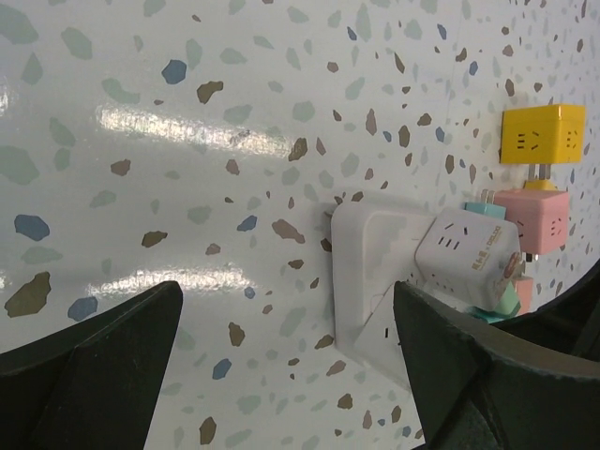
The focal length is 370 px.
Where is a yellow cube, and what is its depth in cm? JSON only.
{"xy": [542, 136], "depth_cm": 36.8}
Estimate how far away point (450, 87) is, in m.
0.346
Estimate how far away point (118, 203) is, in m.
0.206
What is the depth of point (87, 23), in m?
0.186
